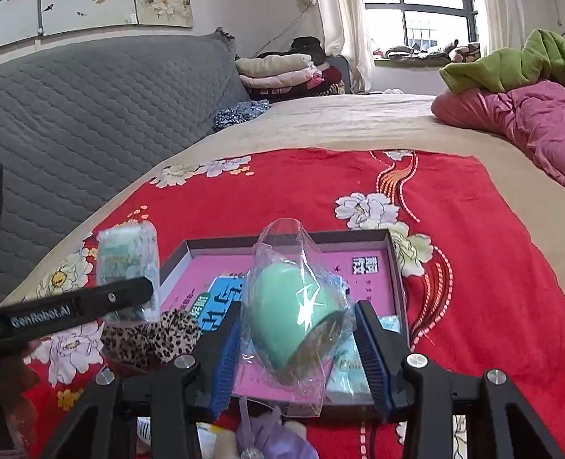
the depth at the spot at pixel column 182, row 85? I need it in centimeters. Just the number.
111.4
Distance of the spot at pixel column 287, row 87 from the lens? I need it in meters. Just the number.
1.704
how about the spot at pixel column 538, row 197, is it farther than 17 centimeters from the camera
Yep.
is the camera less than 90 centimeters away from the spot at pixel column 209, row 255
Yep.
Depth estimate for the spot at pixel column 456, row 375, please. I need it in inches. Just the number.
2.6
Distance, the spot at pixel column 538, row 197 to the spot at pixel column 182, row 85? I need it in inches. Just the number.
53.8
